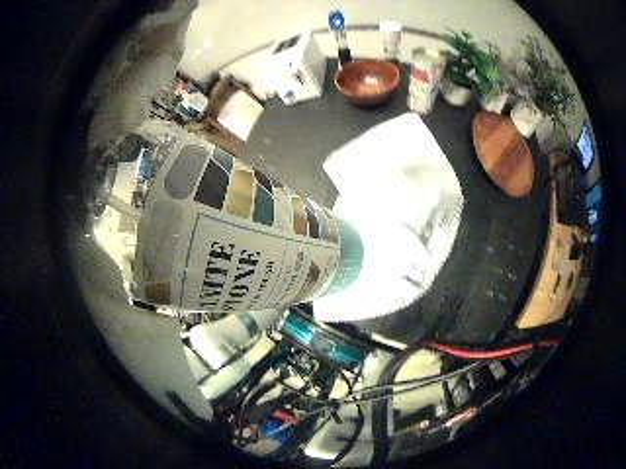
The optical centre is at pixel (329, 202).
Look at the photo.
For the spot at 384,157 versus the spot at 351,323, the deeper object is the spot at 351,323.
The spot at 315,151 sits 430 millimeters from the camera.
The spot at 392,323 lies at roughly 279 millimeters from the camera.
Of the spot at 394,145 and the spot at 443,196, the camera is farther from the spot at 394,145.
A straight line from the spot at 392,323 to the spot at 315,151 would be 521 millimeters long.
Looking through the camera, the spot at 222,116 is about 823 millimeters away.
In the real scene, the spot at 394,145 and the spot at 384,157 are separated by 44 millimeters, point to point.
